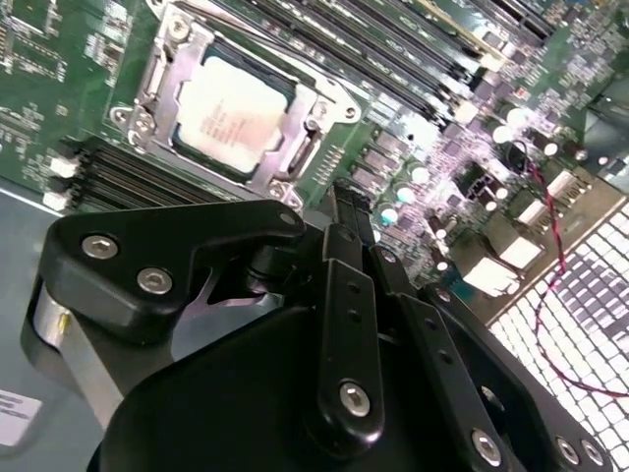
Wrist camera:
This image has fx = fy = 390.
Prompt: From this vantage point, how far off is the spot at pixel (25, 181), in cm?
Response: About 20.4 cm.

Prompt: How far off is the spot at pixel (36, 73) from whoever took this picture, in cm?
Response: About 17.5 cm.

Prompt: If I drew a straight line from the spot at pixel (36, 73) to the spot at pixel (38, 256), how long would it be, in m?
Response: About 0.084 m.

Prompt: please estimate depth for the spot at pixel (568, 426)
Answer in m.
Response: About 0.083 m.

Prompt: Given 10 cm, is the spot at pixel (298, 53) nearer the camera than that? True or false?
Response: False.

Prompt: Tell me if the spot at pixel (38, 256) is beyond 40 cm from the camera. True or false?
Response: False.

